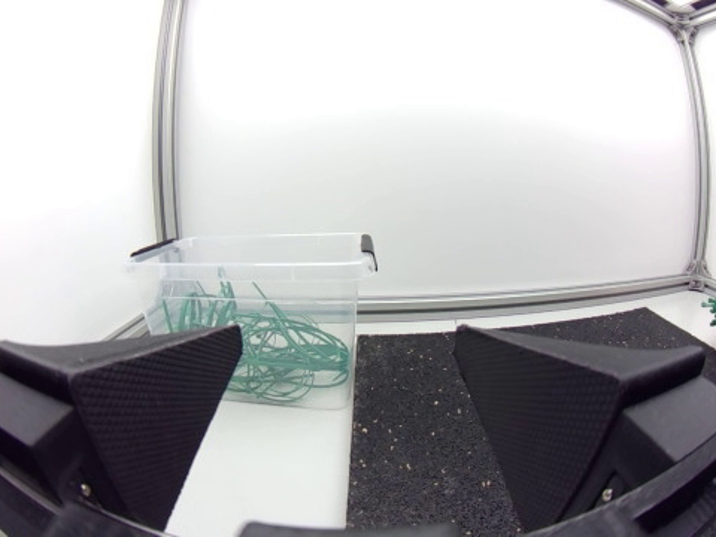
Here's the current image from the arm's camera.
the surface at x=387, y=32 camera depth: 20.9 inches
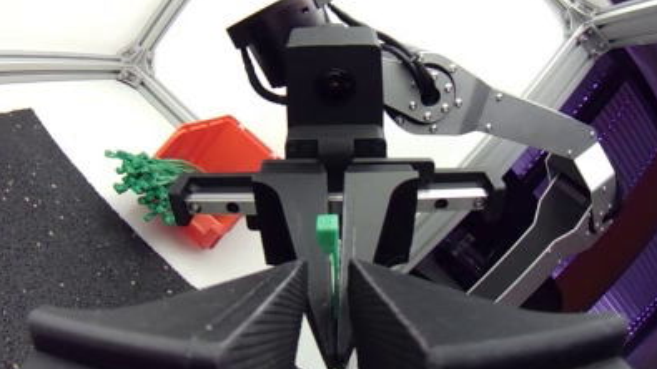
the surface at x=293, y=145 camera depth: 6.9 inches
